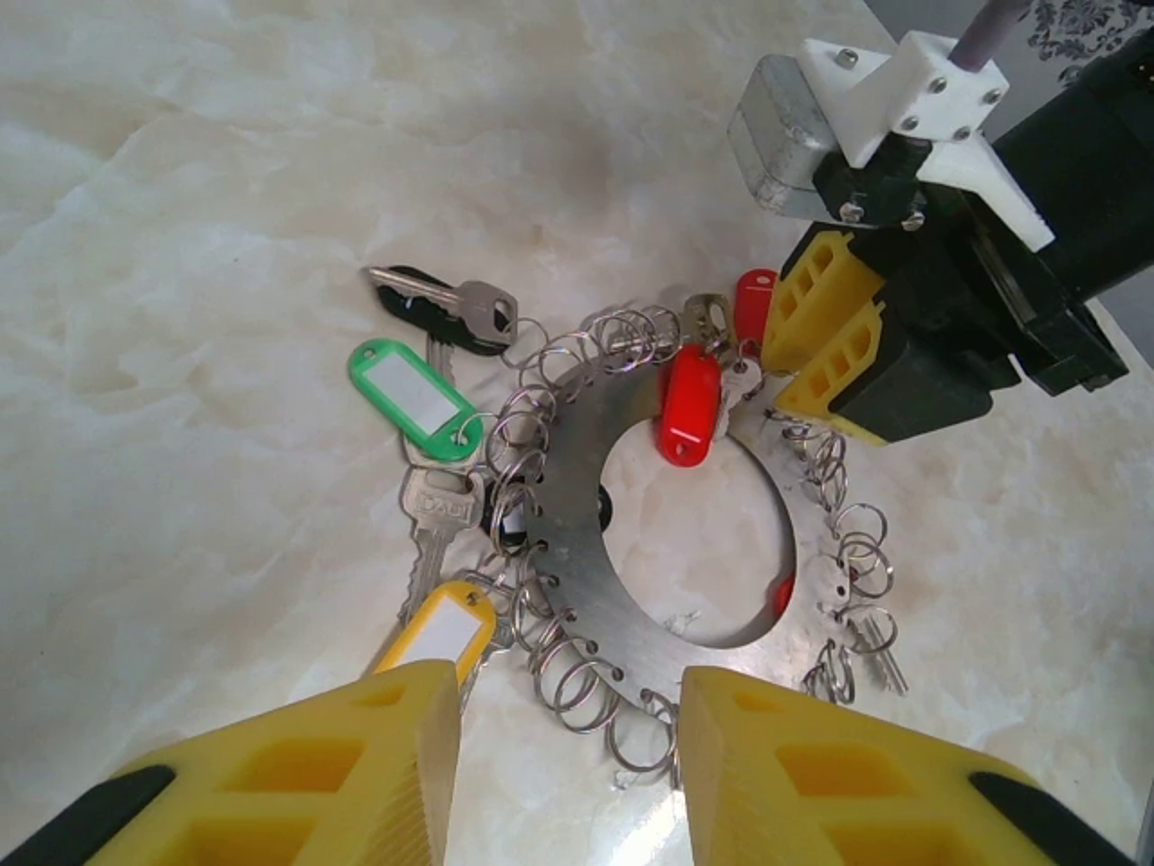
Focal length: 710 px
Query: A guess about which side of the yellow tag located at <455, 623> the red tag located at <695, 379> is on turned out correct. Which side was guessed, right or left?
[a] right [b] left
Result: [a] right
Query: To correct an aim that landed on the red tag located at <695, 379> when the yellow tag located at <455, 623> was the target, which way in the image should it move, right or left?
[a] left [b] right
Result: [a] left
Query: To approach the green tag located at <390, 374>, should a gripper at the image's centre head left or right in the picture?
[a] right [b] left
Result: [b] left
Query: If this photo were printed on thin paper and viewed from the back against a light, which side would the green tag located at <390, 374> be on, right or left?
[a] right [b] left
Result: [a] right
